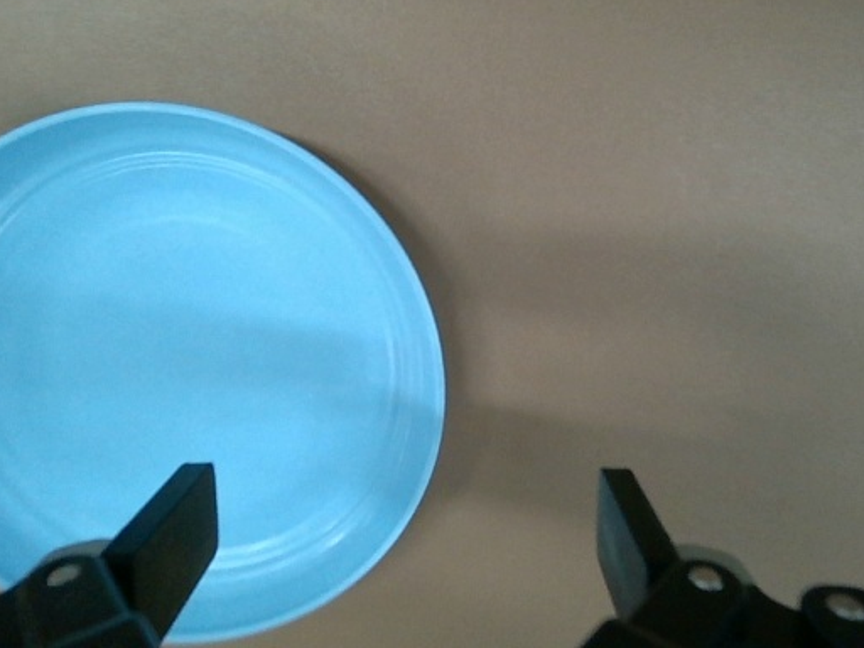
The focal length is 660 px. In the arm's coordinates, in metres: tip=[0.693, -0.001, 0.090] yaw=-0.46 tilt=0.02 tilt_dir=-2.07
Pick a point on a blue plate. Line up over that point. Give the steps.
Blue plate: at (166, 360)
Where the gripper would land: (425, 381)
Gap right in the image ≈ -0.098 m
Gap up in the image ≈ 0.006 m
Image right, in the arm's axes = (cos(yaw), sin(yaw)) = (cos(-0.46), sin(-0.46)) = (0.896, -0.444)
Image up, in the arm's axes = (-sin(yaw), cos(yaw)) = (0.444, 0.896)
Move = gap right × image right + gap up × image up = -0.098 × (0.896, -0.444) + 0.006 × (0.444, 0.896) = (-0.085, 0.049) m
Goal = tip + move = (0.693, -0.001) + (-0.085, 0.049) = (0.608, 0.048) m
Length of the move = √((-0.085)² + 0.049²) = 0.098 m
Already lined up (within 0.02 m)? 0.098 ≥ 0.02, so no
